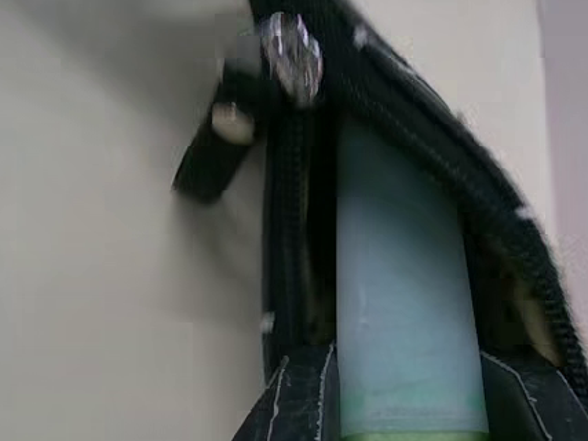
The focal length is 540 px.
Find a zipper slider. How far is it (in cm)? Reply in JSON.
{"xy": [289, 46], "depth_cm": 9.6}
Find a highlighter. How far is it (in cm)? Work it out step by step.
Position in the image: (406, 287)
Edges: (339, 377), (481, 374)
Apparent size = √((481 - 339)² + (377 - 374)²) = 142 px
Actual size ≈ 2.3 cm
Depth = focal length × actual size / apparent size = 540 × 2.3 / 142 = 8.7 cm
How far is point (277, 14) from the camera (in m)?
0.098
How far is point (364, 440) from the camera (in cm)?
8.2
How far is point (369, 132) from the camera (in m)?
0.101
